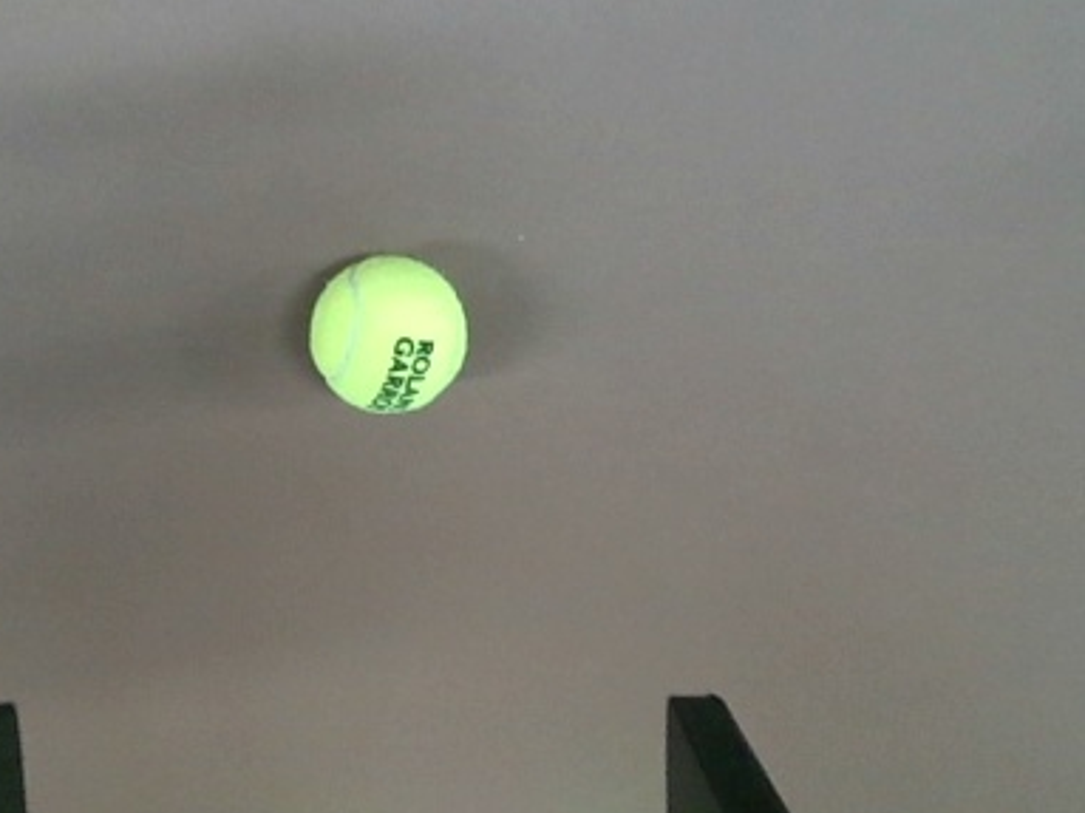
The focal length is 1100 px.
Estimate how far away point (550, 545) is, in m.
0.56
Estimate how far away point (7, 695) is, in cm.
58.5
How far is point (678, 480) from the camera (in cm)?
54.5
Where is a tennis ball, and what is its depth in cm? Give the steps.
Pixel: (389, 327)
Edge pixels: (310, 334), (466, 334)
Span in pixels = 466 - 310 = 156 px
True span: about 6.6 cm
Distance from the camera = focal length * true span / span in pixels = 1100 * 6.6 / 156 = 46.5 cm
